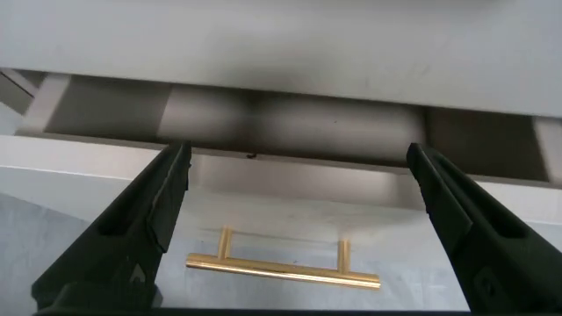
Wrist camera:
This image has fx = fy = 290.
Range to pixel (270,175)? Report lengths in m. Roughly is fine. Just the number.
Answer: 0.15
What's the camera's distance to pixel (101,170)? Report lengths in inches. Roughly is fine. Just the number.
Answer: 6
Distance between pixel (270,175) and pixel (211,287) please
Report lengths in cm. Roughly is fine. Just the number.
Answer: 56
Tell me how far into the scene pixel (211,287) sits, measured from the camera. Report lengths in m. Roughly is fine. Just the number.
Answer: 0.62
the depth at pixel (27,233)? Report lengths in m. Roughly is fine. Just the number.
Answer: 0.67
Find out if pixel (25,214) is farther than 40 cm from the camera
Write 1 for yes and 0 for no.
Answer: 1
